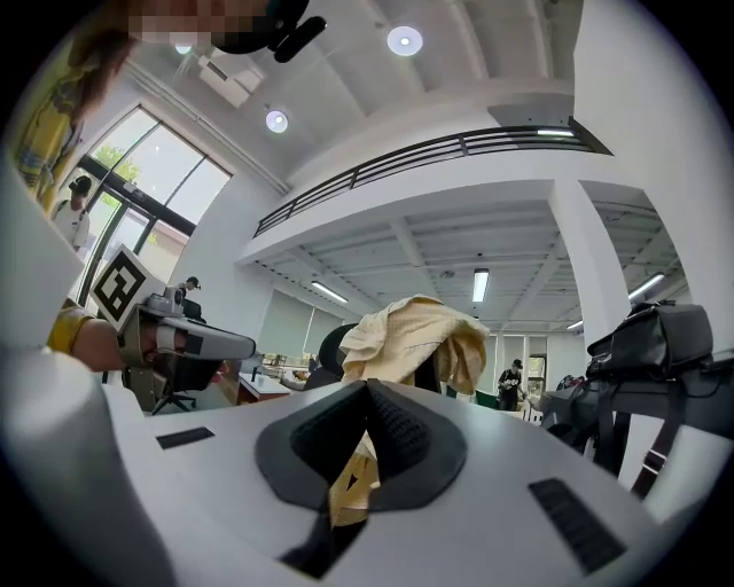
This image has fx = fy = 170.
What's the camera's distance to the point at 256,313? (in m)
That's 3.967 m.

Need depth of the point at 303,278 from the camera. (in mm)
Looks like 4391 mm.

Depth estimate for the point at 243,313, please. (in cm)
About 368.1 cm.

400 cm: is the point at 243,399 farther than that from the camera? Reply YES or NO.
NO.

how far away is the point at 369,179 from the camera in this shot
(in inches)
I'd estimate 82.5 in.

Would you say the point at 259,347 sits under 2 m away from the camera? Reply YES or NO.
NO.

